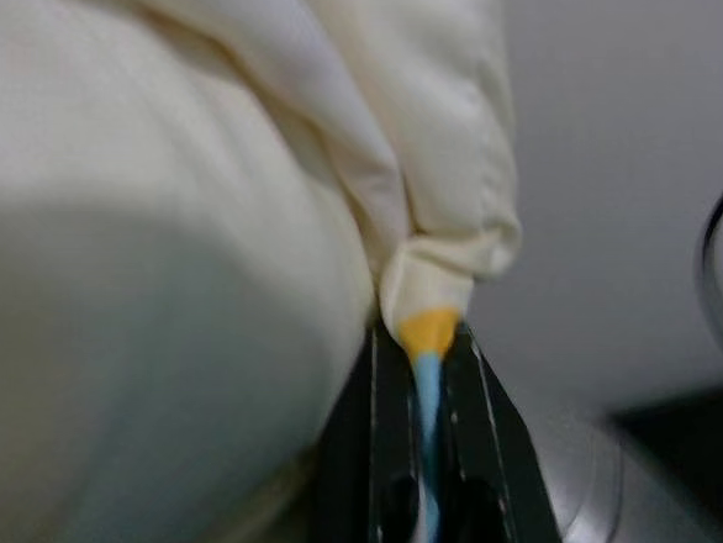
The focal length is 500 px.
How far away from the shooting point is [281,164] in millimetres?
75

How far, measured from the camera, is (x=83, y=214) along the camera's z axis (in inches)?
2.45

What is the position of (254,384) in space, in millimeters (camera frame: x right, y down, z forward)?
(-15, 15, 69)

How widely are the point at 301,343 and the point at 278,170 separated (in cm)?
2.6

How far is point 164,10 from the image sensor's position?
6.7 cm

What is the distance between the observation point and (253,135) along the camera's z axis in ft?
0.24

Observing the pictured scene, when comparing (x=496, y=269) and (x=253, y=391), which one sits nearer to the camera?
(x=253, y=391)

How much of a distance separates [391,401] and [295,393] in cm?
1.4

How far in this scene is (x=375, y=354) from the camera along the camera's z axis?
0.08 meters

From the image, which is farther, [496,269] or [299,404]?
[496,269]

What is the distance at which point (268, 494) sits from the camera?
0.247 ft

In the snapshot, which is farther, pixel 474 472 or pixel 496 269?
pixel 496 269

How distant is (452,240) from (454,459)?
0.151ft

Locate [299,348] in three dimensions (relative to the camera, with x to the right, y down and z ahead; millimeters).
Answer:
(-9, 11, 74)

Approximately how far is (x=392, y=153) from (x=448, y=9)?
0.03 metres

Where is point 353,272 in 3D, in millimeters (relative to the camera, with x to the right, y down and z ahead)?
(-1, 0, 87)

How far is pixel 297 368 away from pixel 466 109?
0.184 ft

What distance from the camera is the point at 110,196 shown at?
63 mm

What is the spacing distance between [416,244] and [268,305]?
0.04m

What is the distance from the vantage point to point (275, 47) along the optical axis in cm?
7.1

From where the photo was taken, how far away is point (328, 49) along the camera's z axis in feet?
0.25
